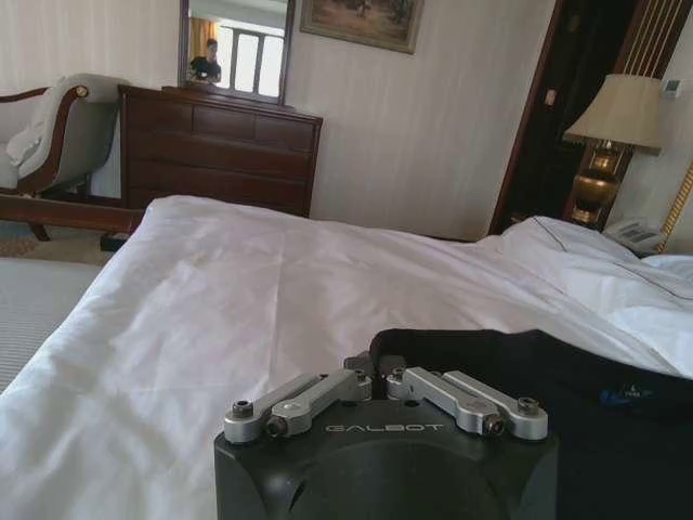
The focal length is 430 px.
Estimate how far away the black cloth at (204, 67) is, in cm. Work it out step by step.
Real size ≈ 18.0 cm
Edge pixels: (192, 67), (220, 67)
Apparent size = 220 − 192 = 28 px
Distance from the camera = focal length × real size / apparent size = 430 × 18.0 / 28 = 276.4 cm
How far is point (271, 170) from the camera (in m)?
2.674
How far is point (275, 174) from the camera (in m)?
2.688
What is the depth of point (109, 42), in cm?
267.8
